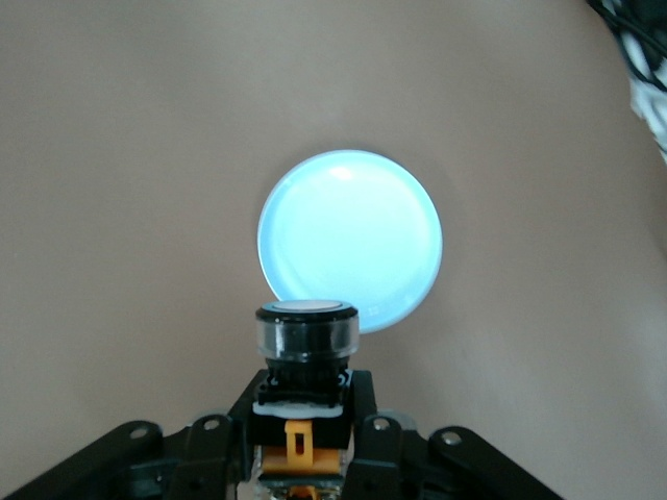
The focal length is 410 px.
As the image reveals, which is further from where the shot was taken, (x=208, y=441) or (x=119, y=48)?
(x=119, y=48)

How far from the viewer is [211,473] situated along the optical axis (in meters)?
0.089

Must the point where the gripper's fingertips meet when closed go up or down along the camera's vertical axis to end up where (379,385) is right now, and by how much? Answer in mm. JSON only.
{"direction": "down", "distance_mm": 86}

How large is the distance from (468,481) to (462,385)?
38.5 cm

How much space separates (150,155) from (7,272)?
209 mm

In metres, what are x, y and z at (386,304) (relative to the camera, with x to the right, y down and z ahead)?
(0.052, 0.053, 0.429)

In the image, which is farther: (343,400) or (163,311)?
(163,311)

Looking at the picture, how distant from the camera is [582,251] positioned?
426 millimetres

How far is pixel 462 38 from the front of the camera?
0.394 meters

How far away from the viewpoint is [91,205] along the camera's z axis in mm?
427

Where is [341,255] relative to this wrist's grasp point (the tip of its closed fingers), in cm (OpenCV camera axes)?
(1.5, -6.1, 26.2)

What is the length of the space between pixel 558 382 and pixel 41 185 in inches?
23.71

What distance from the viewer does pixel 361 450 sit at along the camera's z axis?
102 millimetres

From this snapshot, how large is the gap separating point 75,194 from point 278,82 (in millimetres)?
245

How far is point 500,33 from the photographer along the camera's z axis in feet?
1.288

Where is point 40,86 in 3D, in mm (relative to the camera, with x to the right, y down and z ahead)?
(-302, -171, 408)

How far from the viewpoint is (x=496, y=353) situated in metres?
0.445

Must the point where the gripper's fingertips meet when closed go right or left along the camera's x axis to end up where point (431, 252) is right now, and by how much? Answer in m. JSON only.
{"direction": "right", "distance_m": 0.108}

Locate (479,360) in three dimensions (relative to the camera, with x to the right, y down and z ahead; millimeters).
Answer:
(159, 118, 447)

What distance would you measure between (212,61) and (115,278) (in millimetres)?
252

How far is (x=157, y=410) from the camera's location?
463 mm

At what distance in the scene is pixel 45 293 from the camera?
44.3cm

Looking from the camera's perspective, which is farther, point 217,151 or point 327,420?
point 217,151

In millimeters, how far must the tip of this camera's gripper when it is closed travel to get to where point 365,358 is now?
292

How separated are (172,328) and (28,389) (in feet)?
0.618
